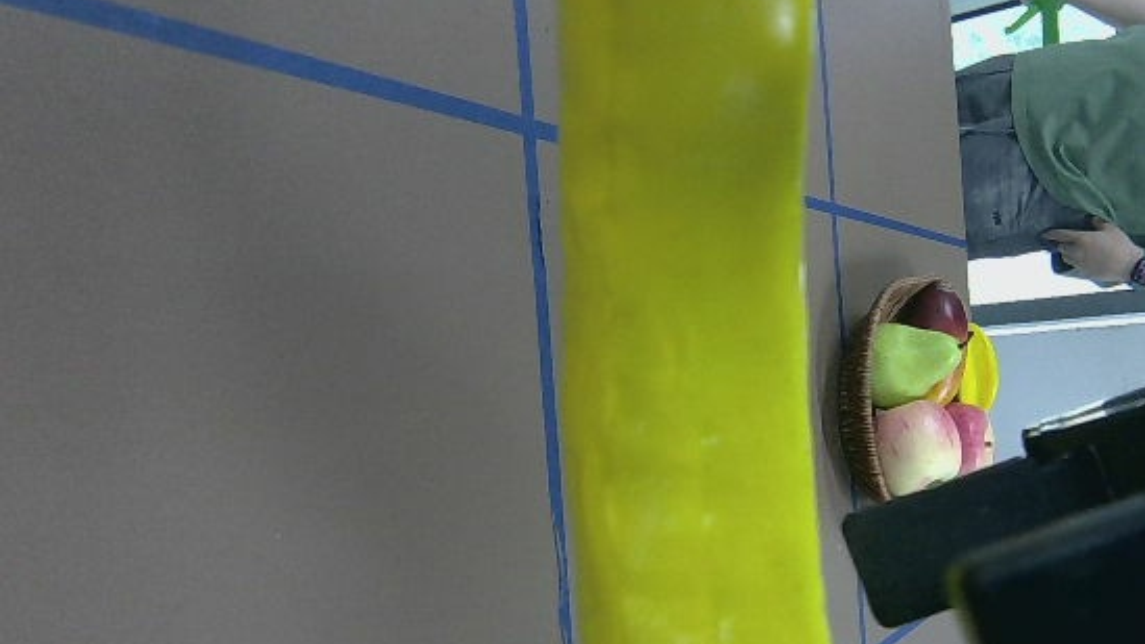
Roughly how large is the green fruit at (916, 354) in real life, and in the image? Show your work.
Real span ≈ 6.0 cm
Edge pixels: (916, 328), (916, 399)
Apparent span = 399 − 328 = 71 px
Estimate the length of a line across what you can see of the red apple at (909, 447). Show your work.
Real span ≈ 7.0 cm
Edge pixels: (878, 457), (958, 433)
Apparent span = √((958 − 878)² + (457 − 433)²) = 84 px
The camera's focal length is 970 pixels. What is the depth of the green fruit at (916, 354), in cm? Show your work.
Distance = focal length × real span / apparent span = 970 × 6.0 / 71 = 82.0 cm
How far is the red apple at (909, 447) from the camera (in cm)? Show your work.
Distance = focal length × real span / apparent span = 970 × 7.0 / 84 = 80.8 cm
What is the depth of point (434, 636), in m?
0.443
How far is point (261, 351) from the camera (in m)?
0.377
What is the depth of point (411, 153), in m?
0.446
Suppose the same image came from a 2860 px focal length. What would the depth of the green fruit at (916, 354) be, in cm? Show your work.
Distance = focal length × real span / apparent span = 2860 × 6.0 / 71 = 241.7 cm
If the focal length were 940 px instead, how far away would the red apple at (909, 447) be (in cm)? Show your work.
Distance = focal length × real span / apparent span = 940 × 7.0 / 84 = 78.3 cm
